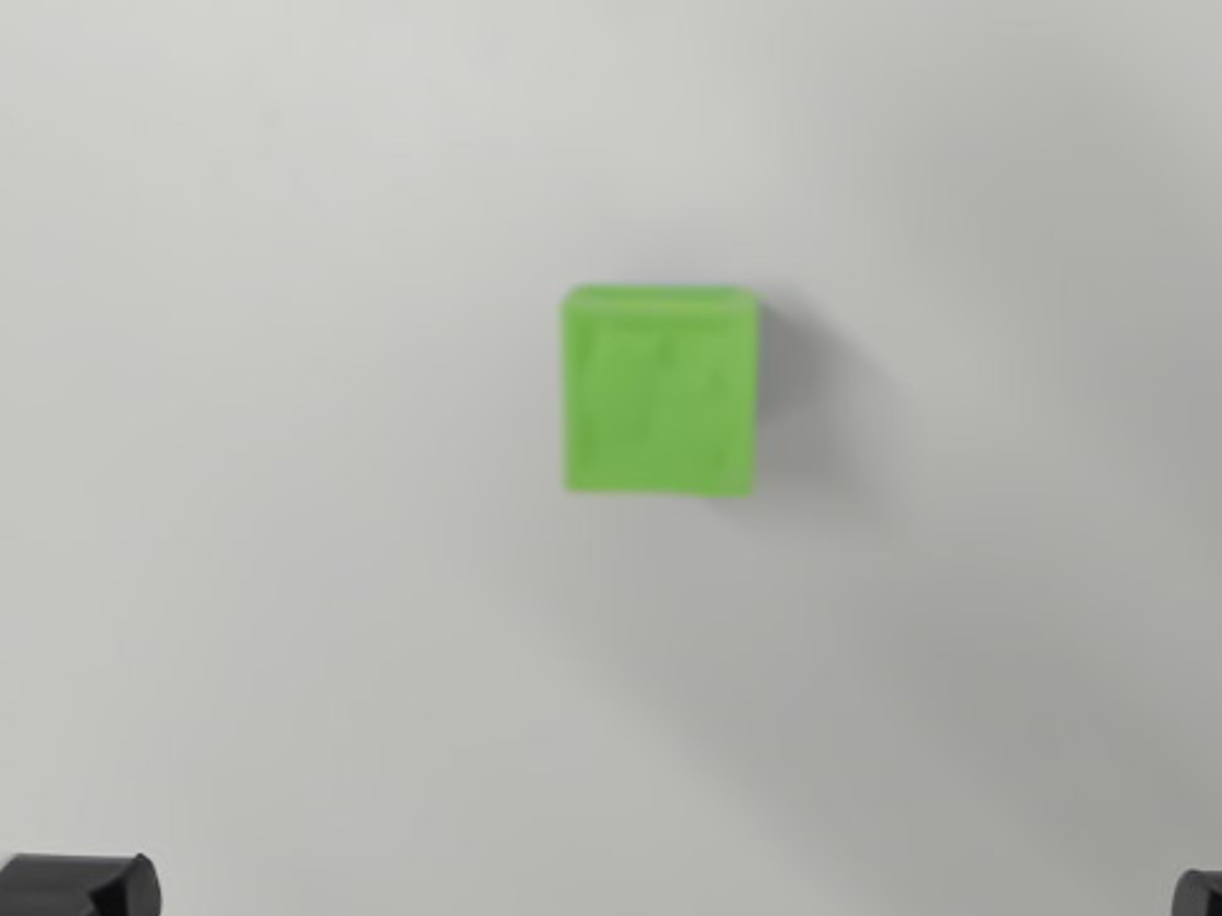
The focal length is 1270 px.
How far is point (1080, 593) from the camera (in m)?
0.481
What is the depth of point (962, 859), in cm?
51.2
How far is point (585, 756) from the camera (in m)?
0.498
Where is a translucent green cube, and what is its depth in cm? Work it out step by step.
Position in the image: (658, 357)
Opposite edges: (566, 388), (756, 393)
Span in pixels = √((756 − 566)² + (393 − 388)²) = 190 px
Actual span ≈ 5.4 cm
Depth = focal length × actual span ÷ span in pixels = 1270 × 5.4 ÷ 190 = 36.1 cm
